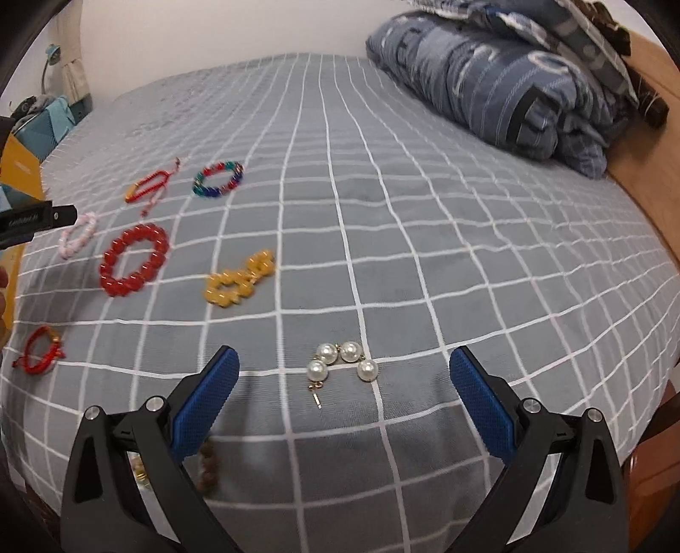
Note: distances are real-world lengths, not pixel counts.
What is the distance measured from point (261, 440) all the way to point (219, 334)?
0.069 meters

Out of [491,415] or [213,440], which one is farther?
[213,440]

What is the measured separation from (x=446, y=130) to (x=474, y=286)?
397 mm

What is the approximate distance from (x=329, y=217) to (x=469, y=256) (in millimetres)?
119

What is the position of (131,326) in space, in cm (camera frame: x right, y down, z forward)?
(-15.1, 3.5, 13.5)

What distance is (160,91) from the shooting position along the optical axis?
62.4cm

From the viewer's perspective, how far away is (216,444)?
101mm

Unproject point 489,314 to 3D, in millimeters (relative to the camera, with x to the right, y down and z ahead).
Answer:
(98, 26, 160)

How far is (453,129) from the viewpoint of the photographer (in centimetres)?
44.4

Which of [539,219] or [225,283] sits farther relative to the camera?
[539,219]

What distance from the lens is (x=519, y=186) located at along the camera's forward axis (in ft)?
0.882

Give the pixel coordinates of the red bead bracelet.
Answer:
(134, 259)

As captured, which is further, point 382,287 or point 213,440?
point 382,287

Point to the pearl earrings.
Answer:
[350, 351]

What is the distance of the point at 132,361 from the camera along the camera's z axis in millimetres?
120

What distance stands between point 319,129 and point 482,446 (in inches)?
16.74

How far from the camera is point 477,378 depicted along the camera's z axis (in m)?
0.086

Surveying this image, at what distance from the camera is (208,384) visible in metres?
0.081

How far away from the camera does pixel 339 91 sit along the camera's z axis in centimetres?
57.9
